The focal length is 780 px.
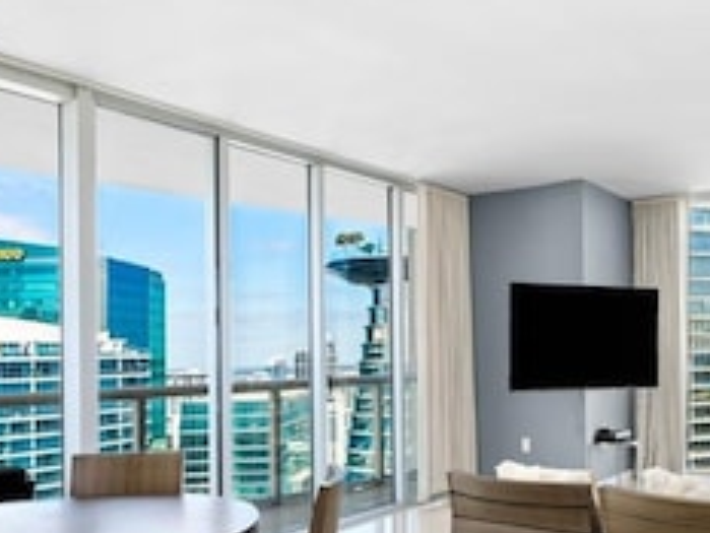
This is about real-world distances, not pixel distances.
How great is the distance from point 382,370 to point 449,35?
3.05 meters

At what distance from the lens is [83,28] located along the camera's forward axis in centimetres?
354

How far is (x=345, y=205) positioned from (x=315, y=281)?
731mm

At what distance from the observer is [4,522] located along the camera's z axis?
2519mm

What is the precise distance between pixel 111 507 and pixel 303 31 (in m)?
2.02

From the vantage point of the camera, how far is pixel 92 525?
2431 millimetres

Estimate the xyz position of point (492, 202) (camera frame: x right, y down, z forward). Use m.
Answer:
(1.19, -0.50, 6.50)

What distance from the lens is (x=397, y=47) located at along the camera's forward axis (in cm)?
360

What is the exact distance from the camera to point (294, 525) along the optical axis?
502cm

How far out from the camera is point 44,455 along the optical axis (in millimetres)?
4045

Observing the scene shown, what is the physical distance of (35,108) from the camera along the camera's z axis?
14.1 feet

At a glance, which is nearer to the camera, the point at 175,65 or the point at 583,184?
the point at 175,65

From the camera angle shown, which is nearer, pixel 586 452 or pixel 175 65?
pixel 175 65

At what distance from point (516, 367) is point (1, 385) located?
109 inches

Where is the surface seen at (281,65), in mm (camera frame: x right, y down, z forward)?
(-284, -898, 3883)

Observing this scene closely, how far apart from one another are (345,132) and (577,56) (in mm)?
1722

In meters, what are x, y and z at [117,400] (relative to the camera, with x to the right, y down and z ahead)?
(-1.20, 0.74, 4.36)

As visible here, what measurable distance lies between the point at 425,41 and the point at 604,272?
3348mm

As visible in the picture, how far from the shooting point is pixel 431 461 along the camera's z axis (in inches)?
232

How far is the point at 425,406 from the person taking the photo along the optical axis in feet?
19.3
